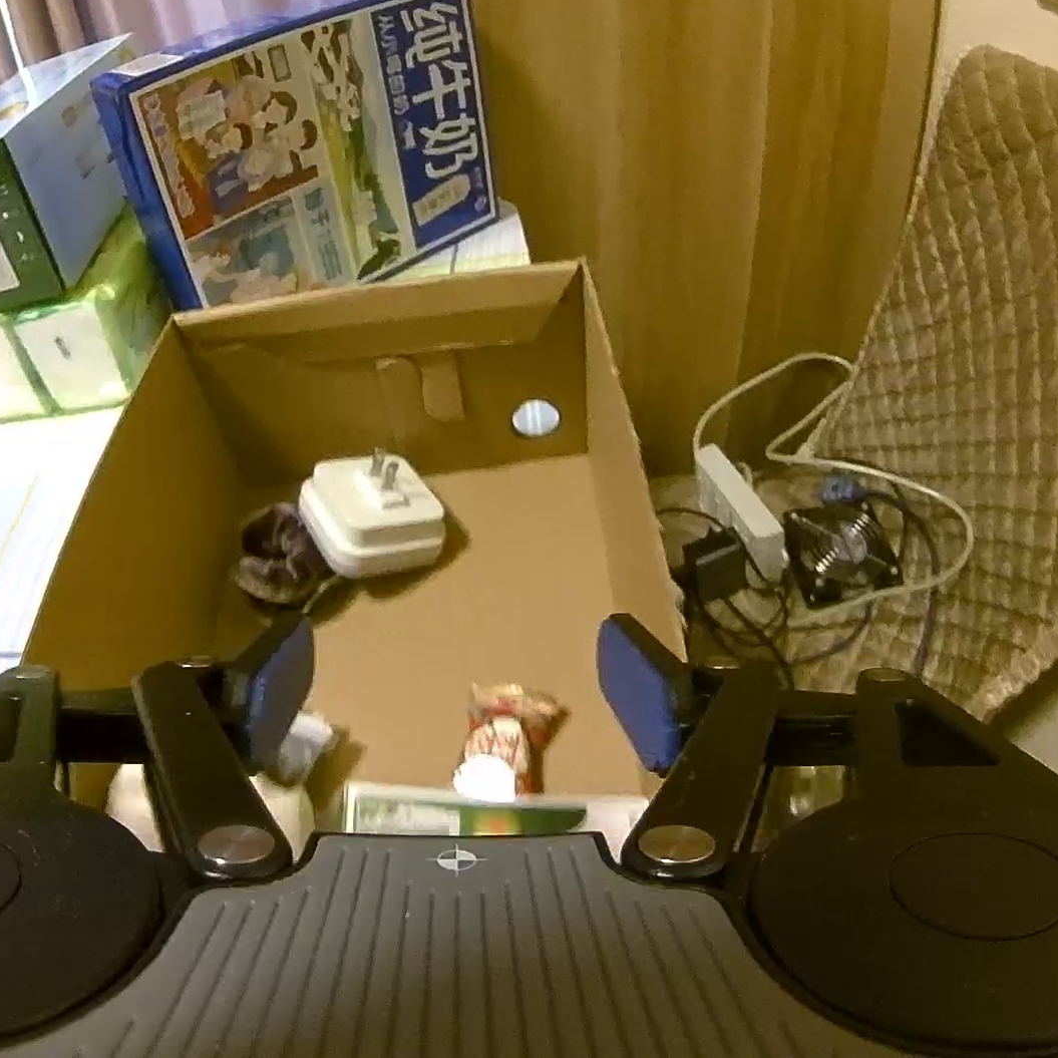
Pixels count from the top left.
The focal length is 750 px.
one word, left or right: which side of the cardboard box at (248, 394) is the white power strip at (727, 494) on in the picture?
right
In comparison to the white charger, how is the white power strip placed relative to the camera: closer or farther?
farther
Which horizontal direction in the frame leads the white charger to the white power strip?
right
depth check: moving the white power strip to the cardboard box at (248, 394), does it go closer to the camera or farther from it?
closer
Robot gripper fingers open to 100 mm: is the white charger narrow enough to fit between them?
yes
